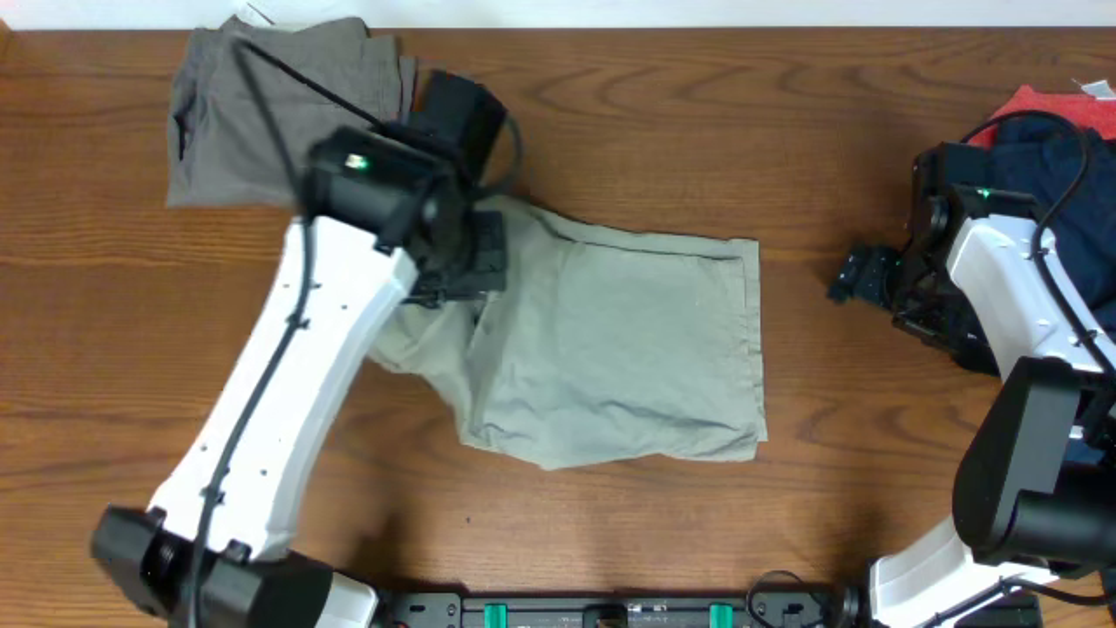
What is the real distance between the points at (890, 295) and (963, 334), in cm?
8.6
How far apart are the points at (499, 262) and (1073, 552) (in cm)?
42.1
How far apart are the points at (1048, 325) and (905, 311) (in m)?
0.29
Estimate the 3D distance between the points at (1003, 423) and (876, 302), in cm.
33.6
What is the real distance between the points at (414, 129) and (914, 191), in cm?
47.7
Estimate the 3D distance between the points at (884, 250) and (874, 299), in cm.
5.4
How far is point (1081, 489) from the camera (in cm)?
46.4
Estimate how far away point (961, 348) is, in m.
0.79
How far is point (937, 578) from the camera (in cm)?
57.4
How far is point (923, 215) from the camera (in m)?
0.65
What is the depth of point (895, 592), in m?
0.64
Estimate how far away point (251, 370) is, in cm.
42.0
